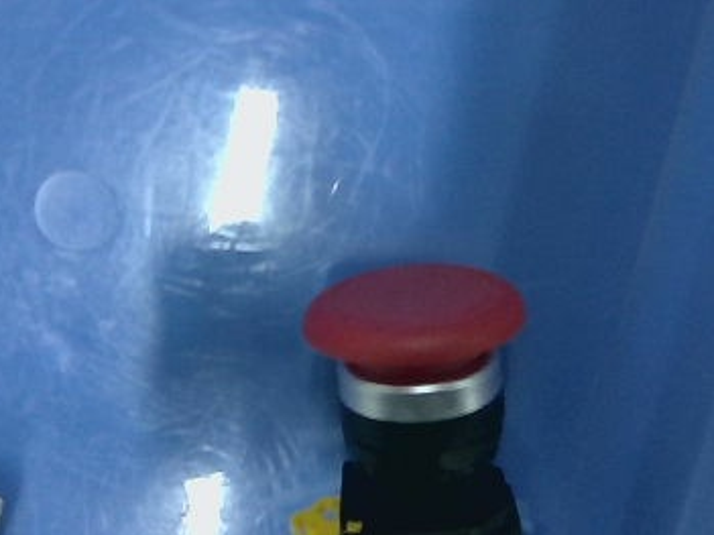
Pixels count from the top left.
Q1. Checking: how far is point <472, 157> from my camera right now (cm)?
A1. 17.9 centimeters

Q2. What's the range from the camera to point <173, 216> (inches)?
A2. 7.2 inches

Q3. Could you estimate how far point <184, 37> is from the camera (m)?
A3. 0.176 meters

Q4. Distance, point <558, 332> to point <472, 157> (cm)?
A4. 3.8 centimeters

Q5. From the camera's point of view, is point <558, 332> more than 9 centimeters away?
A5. Yes

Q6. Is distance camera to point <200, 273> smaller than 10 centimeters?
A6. No

